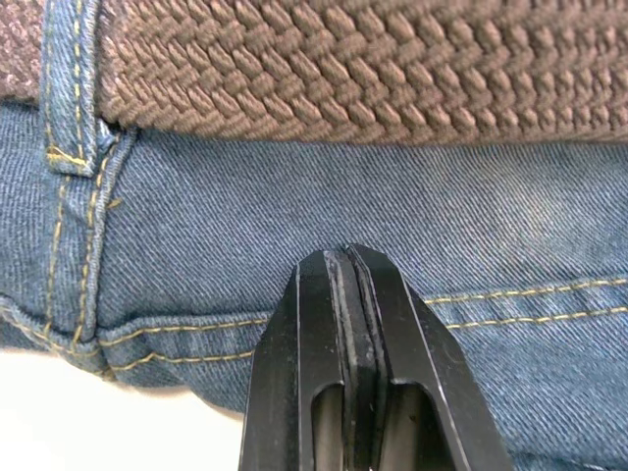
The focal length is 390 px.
Operator: How much distance separates the camera from pixel (121, 338)? In meters, please.
Robot: 0.088 metres
Operator: the depth at pixel (214, 286)? In meters, please.
Robot: 0.091 metres
Operator: What's the z-distance of pixel (484, 336) from the camera? In meters, please.
Robot: 0.092 metres
